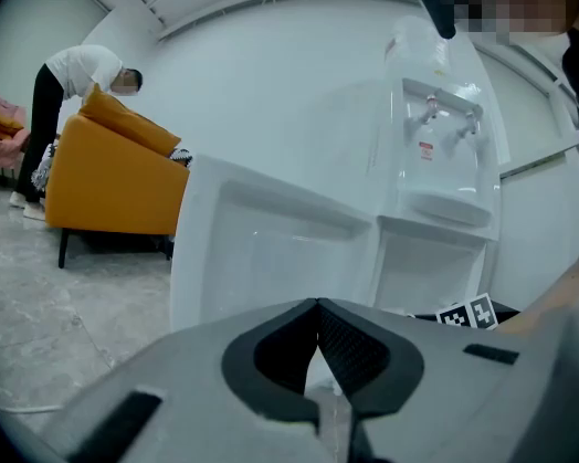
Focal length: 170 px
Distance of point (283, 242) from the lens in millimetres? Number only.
219
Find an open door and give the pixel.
(260, 245)
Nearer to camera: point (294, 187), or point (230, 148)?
point (294, 187)
